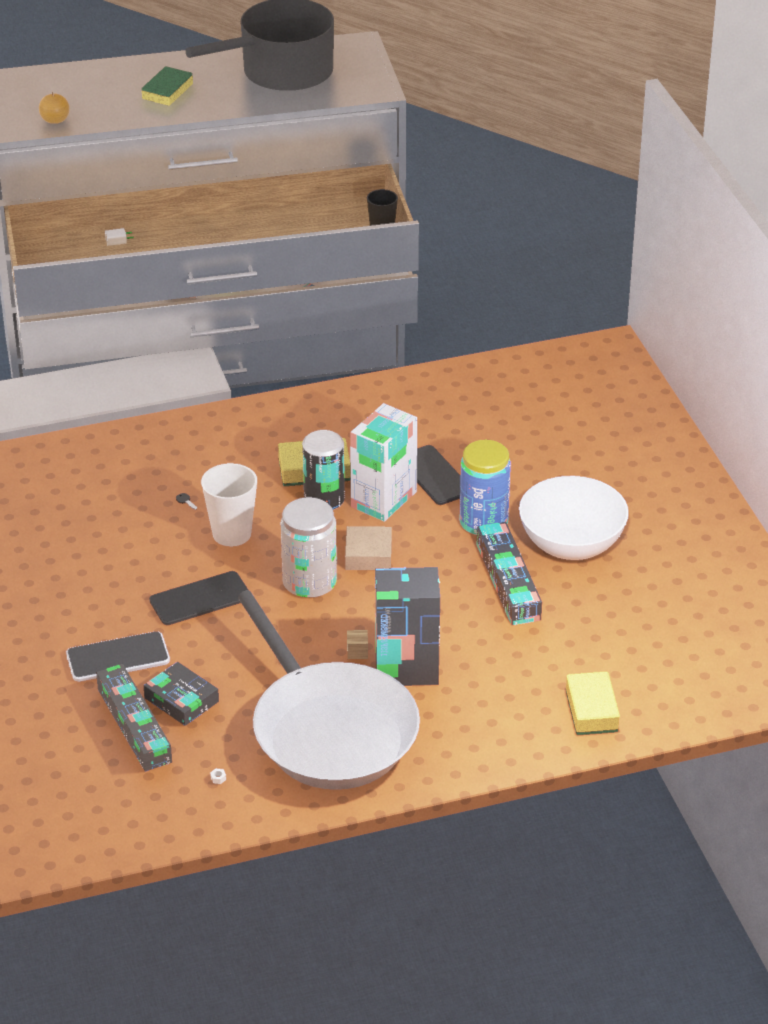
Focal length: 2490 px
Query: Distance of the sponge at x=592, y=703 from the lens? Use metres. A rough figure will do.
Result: 3.6
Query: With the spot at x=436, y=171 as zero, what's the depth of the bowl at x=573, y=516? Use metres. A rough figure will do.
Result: -2.4
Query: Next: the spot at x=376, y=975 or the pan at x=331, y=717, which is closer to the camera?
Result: pan at x=331, y=717
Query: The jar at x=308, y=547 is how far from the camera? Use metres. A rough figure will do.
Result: 3.8
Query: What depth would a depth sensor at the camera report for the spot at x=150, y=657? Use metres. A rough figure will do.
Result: 3.7
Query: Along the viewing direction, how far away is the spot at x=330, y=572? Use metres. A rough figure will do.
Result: 3.8
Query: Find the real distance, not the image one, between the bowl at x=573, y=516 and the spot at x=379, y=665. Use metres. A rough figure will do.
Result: 0.5
